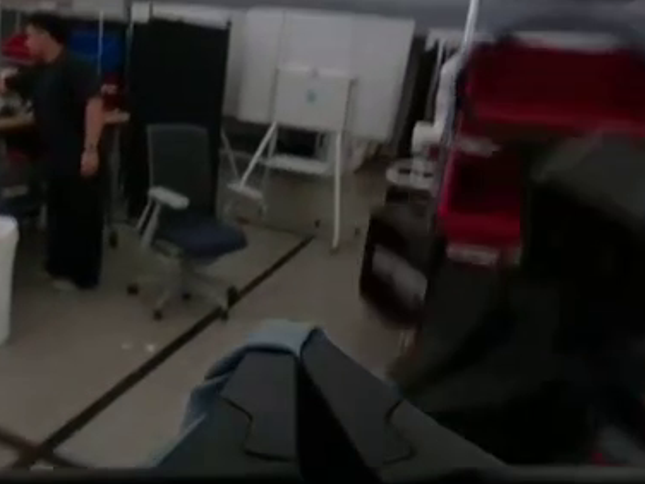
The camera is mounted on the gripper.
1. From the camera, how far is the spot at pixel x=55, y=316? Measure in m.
2.87m
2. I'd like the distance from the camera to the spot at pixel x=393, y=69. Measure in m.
4.30m
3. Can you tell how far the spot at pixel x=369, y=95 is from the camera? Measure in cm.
436cm
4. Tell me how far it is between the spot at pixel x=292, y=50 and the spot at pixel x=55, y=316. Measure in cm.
268cm
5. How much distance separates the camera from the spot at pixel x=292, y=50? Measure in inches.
171in
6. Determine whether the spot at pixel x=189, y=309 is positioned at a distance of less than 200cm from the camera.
no
